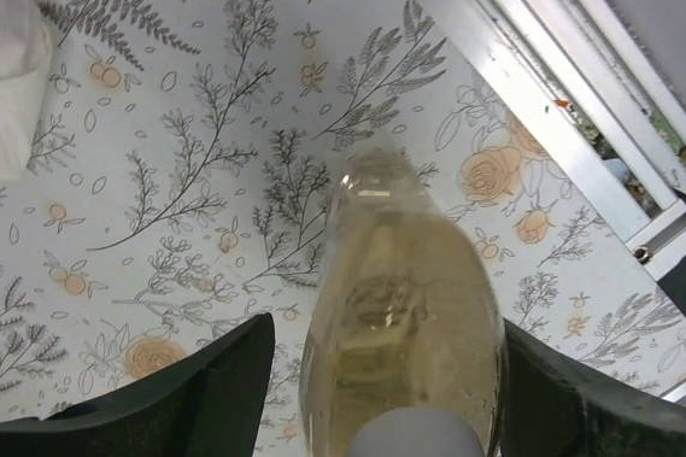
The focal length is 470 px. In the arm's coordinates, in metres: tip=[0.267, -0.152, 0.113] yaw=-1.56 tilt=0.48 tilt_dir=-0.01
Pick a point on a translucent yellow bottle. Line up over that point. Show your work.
Translucent yellow bottle: pixel (399, 367)
Spot straight below the gripper: (377, 321)
Offset right in the picture ≈ 0.005 m
Offset up in the picture ≈ 0.007 m, ignoring height (the point only appears below the landing spot because of the viewpoint)
Picture right, in the arm's axes = (cos(yaw), sin(yaw)) = (cos(-1.56), sin(-1.56)) = (0.011, -1.000)
Picture up, in the arm's axes = (-sin(yaw), cos(yaw)) = (1.000, 0.011)
Move = offset right × picture right + offset up × picture up = 0.005 × (0.011, -1.000) + 0.007 × (1.000, 0.011) = (0.007, -0.005) m
Target = tip + move = (0.267, -0.152) + (0.007, -0.005) = (0.274, -0.157) m
Length of the move = √(0.007² + (-0.005)²) = 0.009 m
Lined up before the move (within 0.02 m)? 0.009 < 0.02, so yes
